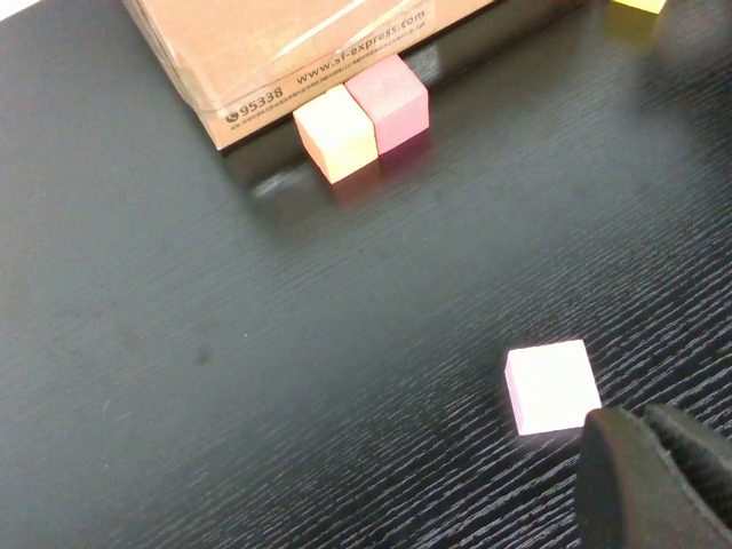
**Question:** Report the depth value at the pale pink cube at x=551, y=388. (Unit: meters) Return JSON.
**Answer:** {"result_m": 0.336}

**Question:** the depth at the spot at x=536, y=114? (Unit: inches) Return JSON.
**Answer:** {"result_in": 17.3}

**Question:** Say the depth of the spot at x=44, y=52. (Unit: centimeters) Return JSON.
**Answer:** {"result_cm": 51.8}

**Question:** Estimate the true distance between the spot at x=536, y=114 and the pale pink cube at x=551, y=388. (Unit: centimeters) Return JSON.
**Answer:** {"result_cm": 19.0}

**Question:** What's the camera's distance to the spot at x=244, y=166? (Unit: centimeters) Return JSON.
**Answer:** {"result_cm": 45.0}

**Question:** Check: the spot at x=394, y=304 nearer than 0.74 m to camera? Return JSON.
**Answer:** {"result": true}

